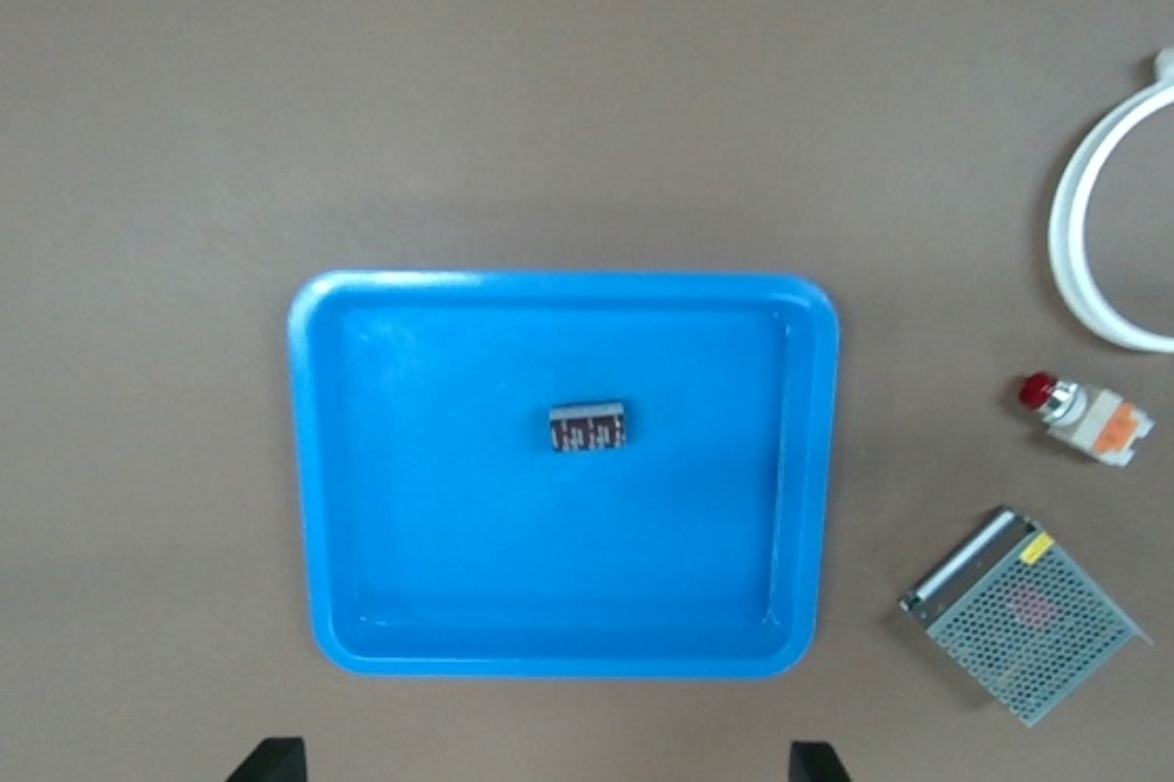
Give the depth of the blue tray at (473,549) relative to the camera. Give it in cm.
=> Roughly 55.5 cm from the viewpoint.
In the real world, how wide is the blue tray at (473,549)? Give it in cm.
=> Somewhere near 33.4 cm.
